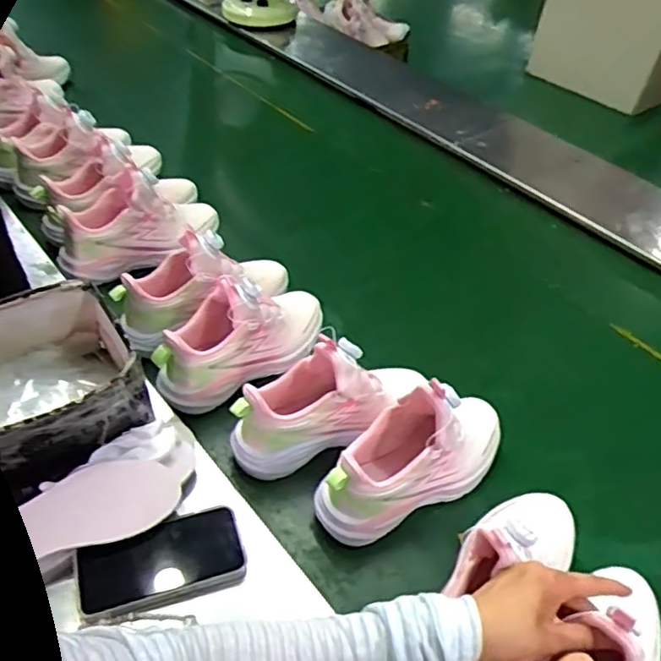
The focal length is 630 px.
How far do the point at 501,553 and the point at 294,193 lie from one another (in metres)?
0.987

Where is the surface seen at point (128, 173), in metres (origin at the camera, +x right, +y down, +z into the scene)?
(-0.281, -0.218, 0.881)

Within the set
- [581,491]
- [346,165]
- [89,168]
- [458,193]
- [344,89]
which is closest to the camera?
[581,491]

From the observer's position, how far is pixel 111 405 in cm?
61.4

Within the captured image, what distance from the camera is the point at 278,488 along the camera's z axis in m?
0.704

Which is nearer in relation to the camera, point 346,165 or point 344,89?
point 346,165

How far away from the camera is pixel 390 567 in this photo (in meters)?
0.647

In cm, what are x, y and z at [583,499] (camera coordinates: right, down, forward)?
(29.1, 19.4, 72.6)

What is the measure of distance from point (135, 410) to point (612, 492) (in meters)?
0.550

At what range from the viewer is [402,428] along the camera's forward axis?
2.302ft

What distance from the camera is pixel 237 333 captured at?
0.734m

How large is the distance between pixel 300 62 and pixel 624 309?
3.479ft

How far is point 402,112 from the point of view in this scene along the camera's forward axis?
1.426m

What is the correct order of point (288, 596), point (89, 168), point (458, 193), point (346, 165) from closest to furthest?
point (288, 596) → point (89, 168) → point (458, 193) → point (346, 165)

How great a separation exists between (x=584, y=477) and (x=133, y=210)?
681mm

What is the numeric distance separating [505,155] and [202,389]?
85.2 cm

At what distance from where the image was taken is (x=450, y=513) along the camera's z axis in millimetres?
689

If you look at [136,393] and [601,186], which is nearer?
[136,393]

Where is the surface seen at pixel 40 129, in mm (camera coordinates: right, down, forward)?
(-475, -328, 1034)

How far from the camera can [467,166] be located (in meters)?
1.293

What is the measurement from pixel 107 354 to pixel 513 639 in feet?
1.724

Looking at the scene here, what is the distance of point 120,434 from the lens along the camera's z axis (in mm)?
652
